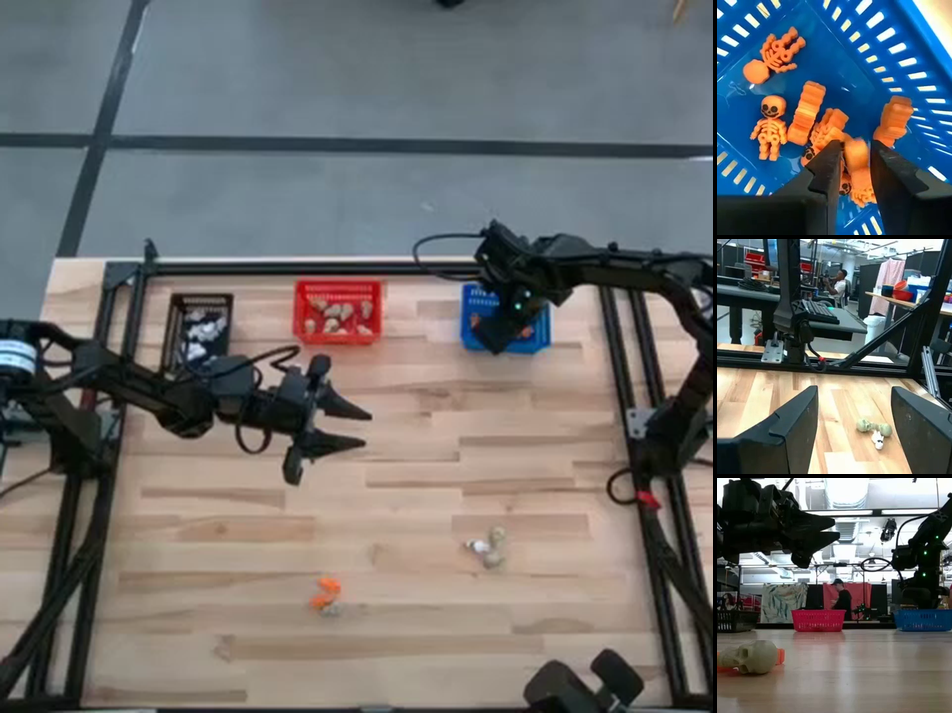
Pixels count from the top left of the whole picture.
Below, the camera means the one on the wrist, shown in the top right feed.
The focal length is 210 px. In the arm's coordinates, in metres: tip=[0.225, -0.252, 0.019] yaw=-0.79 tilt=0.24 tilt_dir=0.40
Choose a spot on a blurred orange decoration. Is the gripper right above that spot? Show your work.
Blurred orange decoration: at (858, 151)
Going straight down, the gripper lands at: (858, 151)
Gap right in the image ≈ -0.001 m
Gap up in the image ≈ -0.001 m
Image right, in the arm's axes = (cos(yaw), sin(yaw)) = (cos(-0.79), sin(-0.79)) = (0.704, -0.710)
Image up, in the arm's axes = (-sin(yaw), cos(yaw)) = (0.710, 0.704)
Move = gap right · image right + gap up · image up = -0.001 · (0.704, -0.710) + (-0.001) · (0.710, 0.704) = (-0.001, 0.000) m
New position = tip + move = (0.225, -0.252) + (-0.001, 0.000) = (0.224, -0.252) m
Distance to move = √((-0.001)² + 0.000²) = 0.001 m
Lined up (within 0.02 m)? 0.001 < 0.02, so yes
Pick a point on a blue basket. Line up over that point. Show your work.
Blue basket: at (945, 78)
Going straight down, the gripper lands at: (858, 151)
Gap right in the image ≈ 0.026 m
Gap up in the image ≈ 0.036 m
Image right, in the arm's axes = (cos(yaw), sin(yaw)) = (cos(-0.79), sin(-0.79)) = (0.704, -0.710)
Image up, in the arm's axes = (-sin(yaw), cos(yaw)) = (0.710, 0.704)
Move = gap right · image right + gap up · image up = 0.026 · (0.704, -0.710) + 0.036 · (0.710, 0.704) = (0.044, 0.007) m
New position = tip + move = (0.225, -0.252) + (0.044, 0.007) = (0.269, -0.245) m
Distance to move = √(0.044² + 0.007²) = 0.045 m
Lined up before the move (within 0.02 m)? 0.045 ≥ 0.02, so no
